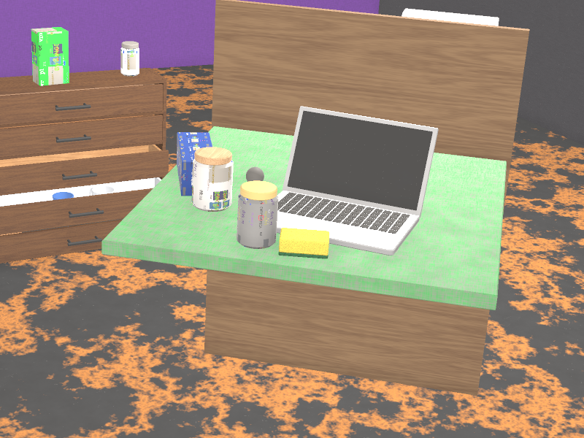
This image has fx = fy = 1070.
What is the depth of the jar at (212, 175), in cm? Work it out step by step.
Physical size ≈ 13.0 cm
Endpoints: (211, 211), (213, 147)
Apparent size = √((213 − 211)² + (211 − 147)²) = 64 px
Depth = focal length × physical size ÷ apparent size = 1070 × 13.0 ÷ 64 = 217.3 cm
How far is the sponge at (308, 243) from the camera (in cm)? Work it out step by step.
Physical size ≈ 9.0 cm
Endpoints: (280, 241), (328, 245)
Apparent size = √((328 − 280)² + (245 − 241)²) = 48 px
Depth = focal length × physical size ÷ apparent size = 1070 × 9.0 ÷ 48 = 200.6 cm
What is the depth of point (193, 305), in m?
3.24
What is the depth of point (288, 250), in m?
1.98
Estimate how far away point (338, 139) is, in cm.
225.1
